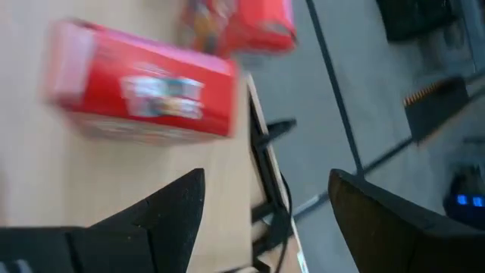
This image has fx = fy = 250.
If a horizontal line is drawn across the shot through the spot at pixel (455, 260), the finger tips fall above it.
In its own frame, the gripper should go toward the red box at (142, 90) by 5 cm left and 4 cm up.
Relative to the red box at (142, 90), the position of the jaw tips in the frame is lower.
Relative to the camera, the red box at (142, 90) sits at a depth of 10 cm.
